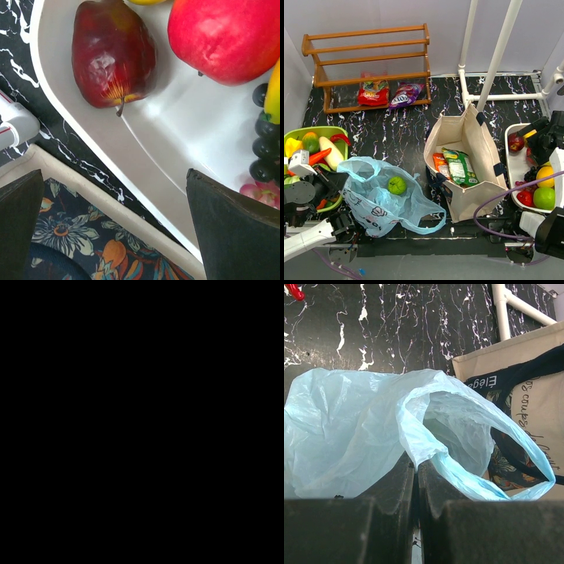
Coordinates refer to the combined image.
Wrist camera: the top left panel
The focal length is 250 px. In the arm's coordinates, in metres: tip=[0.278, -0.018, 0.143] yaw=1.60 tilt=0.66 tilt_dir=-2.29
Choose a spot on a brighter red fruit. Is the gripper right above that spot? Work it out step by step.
Brighter red fruit: pixel (234, 35)
Spot straight below the gripper: (177, 113)
Gap right in the picture ≈ 0.047 m
Gap up in the picture ≈ 0.076 m
Picture right, in the arm's axes = (cos(yaw), sin(yaw)) = (cos(1.60), sin(1.60)) = (-0.029, 1.000)
Picture up, in the arm's axes = (-sin(yaw), cos(yaw)) = (-1.000, -0.029)
Move = gap right × picture right + gap up × picture up = 0.047 × (-0.029, 1.000) + 0.076 × (-1.000, -0.029) = (-0.077, 0.045) m
New position = tip + move = (0.278, -0.018) + (-0.077, 0.045) = (0.201, 0.027) m
Length of the move = √((-0.077)² + 0.045²) = 0.089 m
Lined up (within 0.02 m)? 0.089 ≥ 0.02, so no
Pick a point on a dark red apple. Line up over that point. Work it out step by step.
Dark red apple: pixel (113, 55)
Spot straight below the gripper: (177, 113)
Gap right in the picture ≈ -0.032 m
Gap up in the picture ≈ 0.060 m
Picture right, in the arm's axes = (cos(yaw), sin(yaw)) = (cos(1.60), sin(1.60)) = (-0.029, 1.000)
Picture up, in the arm's axes = (-sin(yaw), cos(yaw)) = (-1.000, -0.029)
Move = gap right × picture right + gap up × picture up = -0.032 × (-0.029, 1.000) + 0.060 × (-1.000, -0.029) = (-0.059, -0.034) m
New position = tip + move = (0.278, -0.018) + (-0.059, -0.034) = (0.219, -0.052) m
Length of the move = √((-0.059)² + (-0.034)²) = 0.068 m
Lined up to begin with (within 0.02 m)? 0.068 ≥ 0.02, so no
